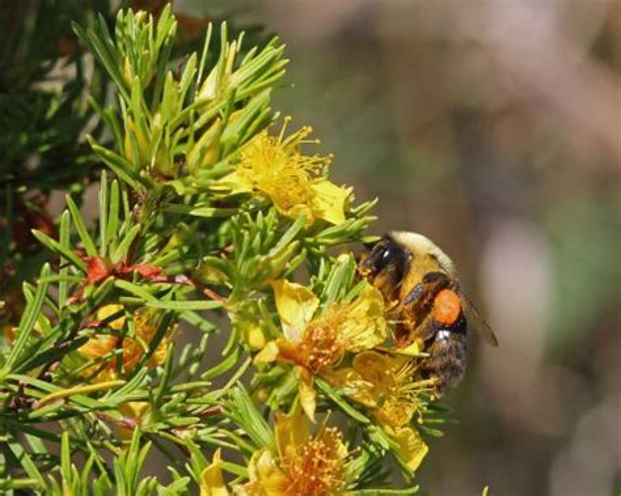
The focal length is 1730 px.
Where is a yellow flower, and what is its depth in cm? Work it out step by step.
Location: (322, 333)
Endpoints: (258, 361), (383, 302)
Apparent size = sqrt((383 - 258)^2 + (361 - 302)^2) = 138 px
True size ≈ 1.3 cm
Distance from the camera = focal length * true size / apparent size = 1730 * 1.3 / 138 = 16.3 cm
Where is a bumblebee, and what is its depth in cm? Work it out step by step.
Location: (425, 302)
Endpoints: (388, 233), (463, 376)
Apparent size = sqrt((463 - 388)^2 + (376 - 233)^2) = 161 px
True size ≈ 1.8 cm
Distance from the camera = focal length * true size / apparent size = 1730 * 1.8 / 161 = 19.3 cm
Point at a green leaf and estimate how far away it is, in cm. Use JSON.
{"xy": [185, 305], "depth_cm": 15.5}
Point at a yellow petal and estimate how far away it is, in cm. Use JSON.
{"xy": [364, 321], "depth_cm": 16.3}
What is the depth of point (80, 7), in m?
0.200
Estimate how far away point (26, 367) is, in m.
0.158
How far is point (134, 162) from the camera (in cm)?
15.8
